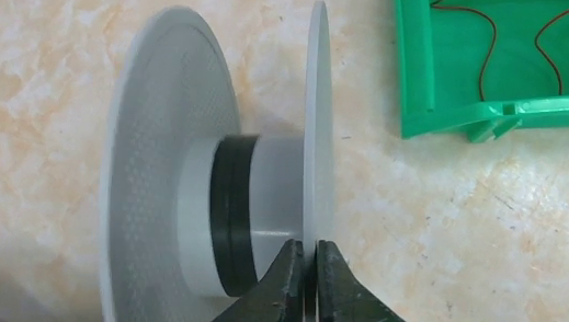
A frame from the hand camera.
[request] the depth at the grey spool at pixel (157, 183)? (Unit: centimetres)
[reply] The grey spool at pixel (157, 183) sits about 17 cm away.
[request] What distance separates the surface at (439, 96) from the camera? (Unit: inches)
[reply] It's 14 in away.
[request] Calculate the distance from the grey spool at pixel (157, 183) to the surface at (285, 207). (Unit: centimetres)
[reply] ~5 cm
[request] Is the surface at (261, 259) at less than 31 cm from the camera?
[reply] yes
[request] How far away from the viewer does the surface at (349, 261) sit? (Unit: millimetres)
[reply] It's about 340 mm away.
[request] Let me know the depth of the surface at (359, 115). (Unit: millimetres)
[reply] Somewhere near 362 mm.
